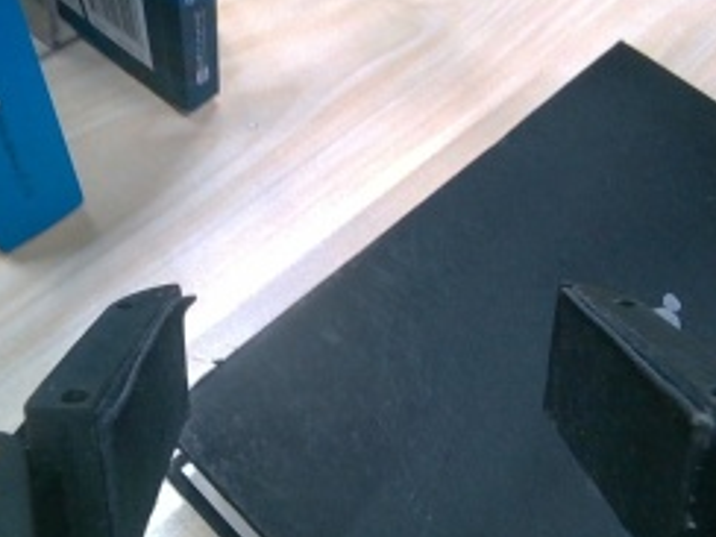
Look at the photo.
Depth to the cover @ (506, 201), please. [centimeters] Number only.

18.0

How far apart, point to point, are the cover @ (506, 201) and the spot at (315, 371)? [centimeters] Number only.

7.8

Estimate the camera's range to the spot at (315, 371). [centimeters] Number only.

13.6

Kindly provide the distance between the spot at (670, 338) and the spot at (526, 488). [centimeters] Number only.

6.5

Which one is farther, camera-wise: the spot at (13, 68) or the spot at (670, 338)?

spot at (13, 68)

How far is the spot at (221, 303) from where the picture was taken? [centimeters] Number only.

18.1

